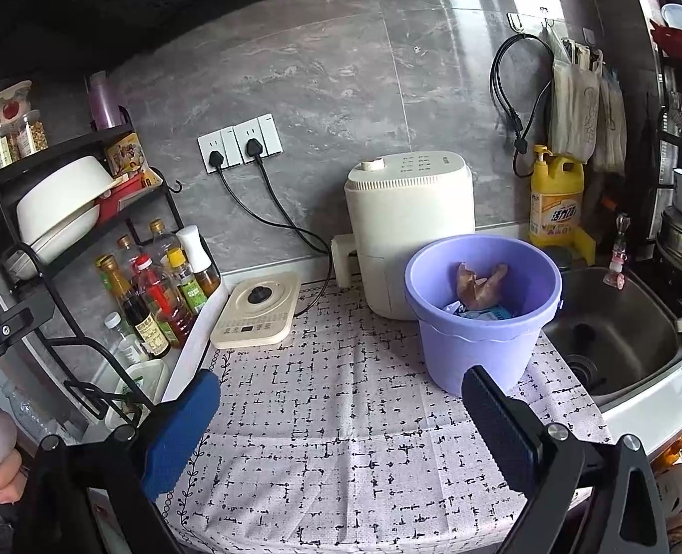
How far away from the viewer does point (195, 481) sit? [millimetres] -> 328 mm
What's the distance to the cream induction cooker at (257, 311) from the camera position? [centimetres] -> 61.4 cm
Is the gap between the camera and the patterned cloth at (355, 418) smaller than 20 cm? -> no
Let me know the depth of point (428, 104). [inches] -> 20.9 in
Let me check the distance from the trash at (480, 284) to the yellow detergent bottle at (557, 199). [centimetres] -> 35.3 cm
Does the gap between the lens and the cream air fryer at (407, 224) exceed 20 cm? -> yes
